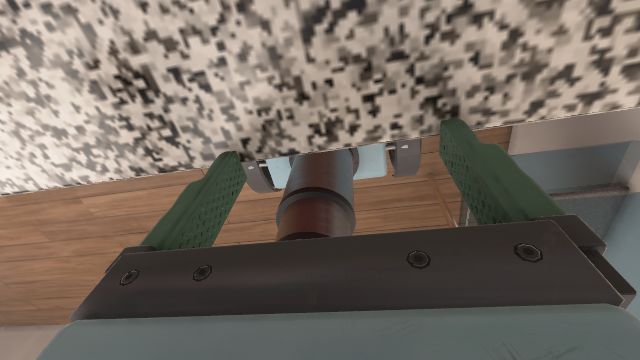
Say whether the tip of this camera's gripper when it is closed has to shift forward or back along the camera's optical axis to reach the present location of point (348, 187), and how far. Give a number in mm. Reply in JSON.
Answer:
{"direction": "forward", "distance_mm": 430}

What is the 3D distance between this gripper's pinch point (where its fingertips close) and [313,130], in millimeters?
17

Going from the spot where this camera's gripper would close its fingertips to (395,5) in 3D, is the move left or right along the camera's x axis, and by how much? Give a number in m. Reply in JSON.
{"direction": "right", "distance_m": 0.023}

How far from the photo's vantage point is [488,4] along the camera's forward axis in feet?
0.357

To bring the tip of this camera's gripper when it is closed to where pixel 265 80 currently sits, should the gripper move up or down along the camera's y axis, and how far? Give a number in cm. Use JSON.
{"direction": "up", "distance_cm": 3.3}

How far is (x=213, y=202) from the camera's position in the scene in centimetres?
12.7

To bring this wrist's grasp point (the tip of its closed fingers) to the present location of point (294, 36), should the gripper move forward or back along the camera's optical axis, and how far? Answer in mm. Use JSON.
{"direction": "back", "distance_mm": 31}

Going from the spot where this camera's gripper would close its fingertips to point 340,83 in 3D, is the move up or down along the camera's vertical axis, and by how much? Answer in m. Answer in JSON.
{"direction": "up", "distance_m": 0.031}

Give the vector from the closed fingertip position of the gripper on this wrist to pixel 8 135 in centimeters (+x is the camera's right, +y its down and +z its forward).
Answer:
(-19.5, -1.1, 1.1)

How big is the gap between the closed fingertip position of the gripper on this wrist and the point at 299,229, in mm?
317

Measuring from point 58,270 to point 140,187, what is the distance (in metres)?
1.152

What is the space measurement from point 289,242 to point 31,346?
340.3 cm

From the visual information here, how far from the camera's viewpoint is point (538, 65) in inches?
4.70

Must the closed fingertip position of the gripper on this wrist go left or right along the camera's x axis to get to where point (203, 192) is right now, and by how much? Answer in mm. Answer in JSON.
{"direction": "left", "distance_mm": 61}

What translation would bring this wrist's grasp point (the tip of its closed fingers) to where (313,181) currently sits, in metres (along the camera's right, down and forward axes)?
(-0.021, 0.019, 0.389)

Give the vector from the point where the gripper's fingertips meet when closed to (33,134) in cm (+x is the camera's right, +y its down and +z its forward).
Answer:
(-17.8, -1.1, 1.0)

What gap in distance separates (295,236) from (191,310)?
38.3cm

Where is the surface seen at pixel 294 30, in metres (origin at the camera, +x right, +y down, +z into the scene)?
(-0.011, -0.066, 0.119)

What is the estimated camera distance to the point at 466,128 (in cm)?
12.4

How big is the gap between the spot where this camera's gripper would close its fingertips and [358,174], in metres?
0.642
